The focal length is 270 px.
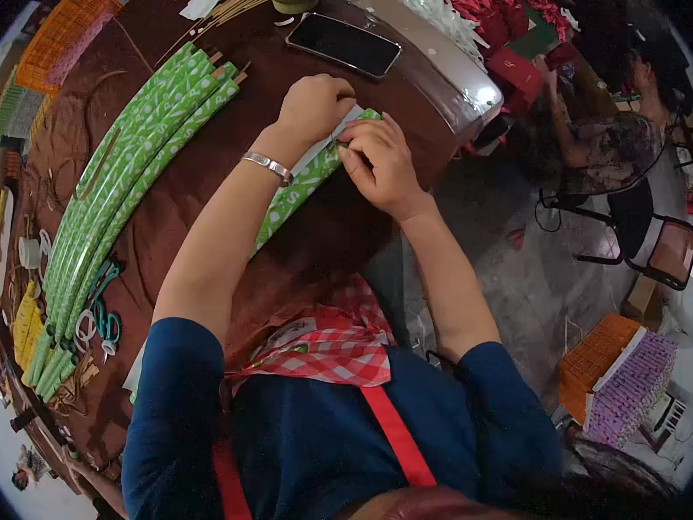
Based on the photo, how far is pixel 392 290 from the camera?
51.3 centimetres

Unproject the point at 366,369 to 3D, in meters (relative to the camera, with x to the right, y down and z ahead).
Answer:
(0.020, 0.106, 0.240)

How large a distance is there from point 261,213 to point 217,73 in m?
0.238

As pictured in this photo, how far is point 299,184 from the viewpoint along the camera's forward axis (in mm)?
313

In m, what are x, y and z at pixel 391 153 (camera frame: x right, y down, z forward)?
(0.048, -0.114, 0.265)

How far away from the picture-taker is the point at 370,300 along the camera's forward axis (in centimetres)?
48.9

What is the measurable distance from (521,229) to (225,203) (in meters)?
1.252

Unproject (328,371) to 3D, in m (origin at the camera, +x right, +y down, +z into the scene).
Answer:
(-0.016, 0.101, 0.227)

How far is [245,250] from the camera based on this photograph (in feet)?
0.874

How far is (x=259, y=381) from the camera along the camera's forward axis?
215 millimetres

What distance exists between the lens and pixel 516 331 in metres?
1.164

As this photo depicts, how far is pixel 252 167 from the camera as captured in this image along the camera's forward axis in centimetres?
24.5

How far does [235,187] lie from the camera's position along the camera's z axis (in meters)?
0.231

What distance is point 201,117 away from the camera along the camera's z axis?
30.3 cm
